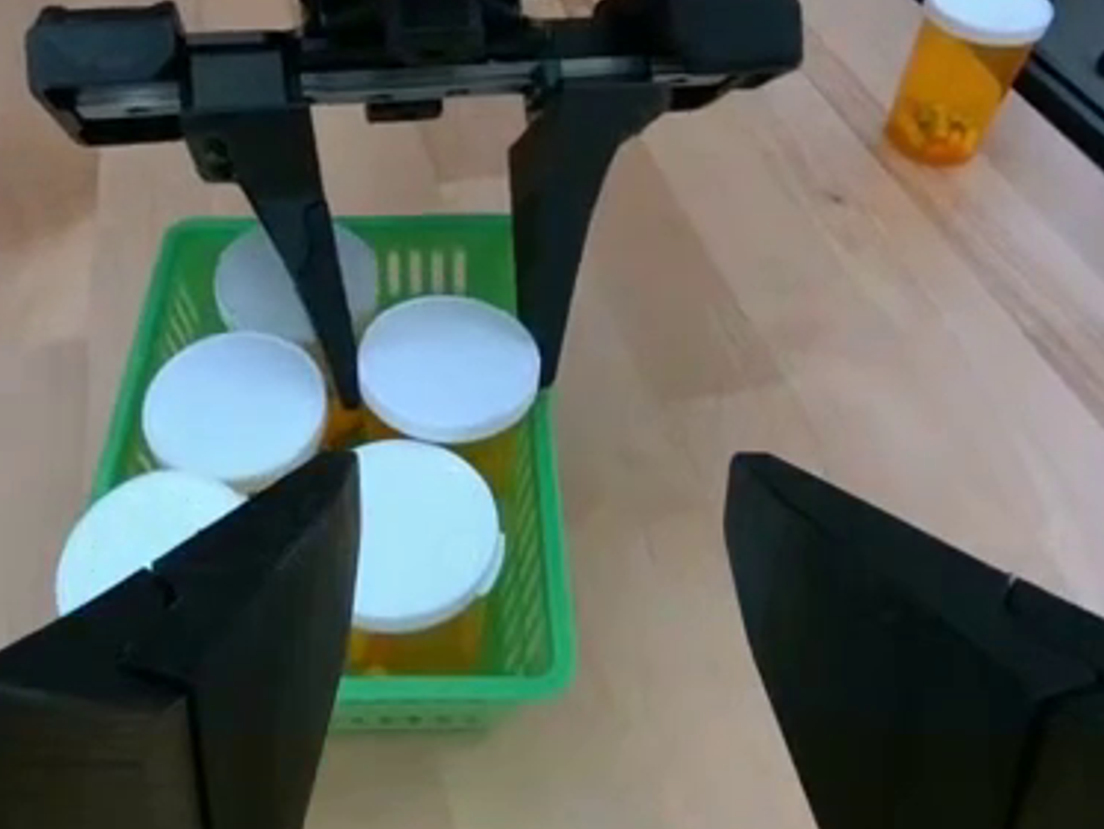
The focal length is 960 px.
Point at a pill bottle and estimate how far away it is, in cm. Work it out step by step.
Location: (984, 10)
Edges: (915, 41), (1008, 94)
Apparent span = sqrt((1008 - 915)**2 + (94 - 41)**2) = 107 px
Real span ~ 4.2 cm
Depth = focal length * real span / apparent span = 960 * 4.2 / 107 = 37.7 cm
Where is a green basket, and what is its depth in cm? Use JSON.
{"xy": [444, 252], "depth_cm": 30.2}
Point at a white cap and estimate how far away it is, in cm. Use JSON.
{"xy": [432, 553], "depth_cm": 20.7}
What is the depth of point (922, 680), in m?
0.066
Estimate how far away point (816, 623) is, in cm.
8.1
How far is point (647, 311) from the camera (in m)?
0.351
